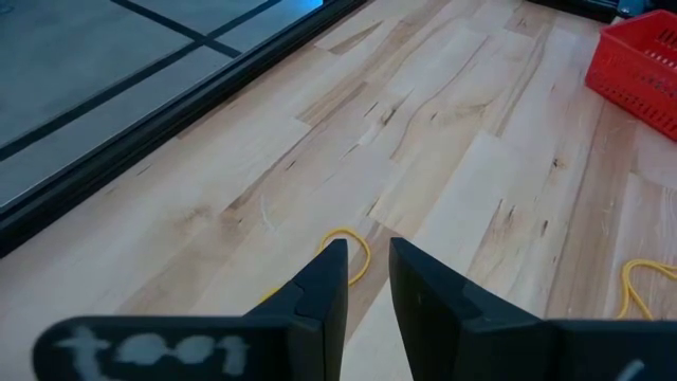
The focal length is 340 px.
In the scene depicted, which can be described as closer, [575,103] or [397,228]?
[397,228]

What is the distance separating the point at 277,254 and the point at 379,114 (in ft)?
0.574

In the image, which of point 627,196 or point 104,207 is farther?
point 627,196

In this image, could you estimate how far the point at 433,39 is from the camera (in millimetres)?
431

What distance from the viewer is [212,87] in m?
0.331

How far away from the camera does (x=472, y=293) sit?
69 millimetres

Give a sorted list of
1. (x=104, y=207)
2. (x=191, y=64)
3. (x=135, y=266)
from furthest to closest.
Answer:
1. (x=191, y=64)
2. (x=104, y=207)
3. (x=135, y=266)

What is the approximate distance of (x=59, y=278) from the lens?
0.743 feet

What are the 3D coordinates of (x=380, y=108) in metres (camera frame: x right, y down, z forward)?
(0.040, -0.086, 0.345)

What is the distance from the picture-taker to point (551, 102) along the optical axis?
1.188 feet

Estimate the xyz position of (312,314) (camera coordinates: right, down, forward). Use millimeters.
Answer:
(-5, 21, 61)

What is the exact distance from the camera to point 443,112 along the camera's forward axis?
345 mm

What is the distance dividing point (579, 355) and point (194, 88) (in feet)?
1.169

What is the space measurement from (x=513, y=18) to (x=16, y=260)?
60.0cm

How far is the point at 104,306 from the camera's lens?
0.217m

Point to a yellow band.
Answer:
[349, 254]

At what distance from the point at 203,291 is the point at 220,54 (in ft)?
6.402

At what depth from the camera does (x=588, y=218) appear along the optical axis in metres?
0.273
